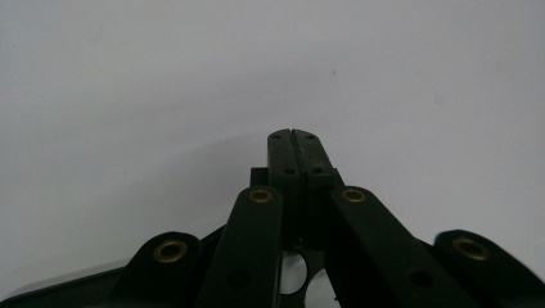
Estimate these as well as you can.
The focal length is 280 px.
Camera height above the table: 13.5 cm
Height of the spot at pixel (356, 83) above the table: 0.0 cm
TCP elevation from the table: 3.1 cm
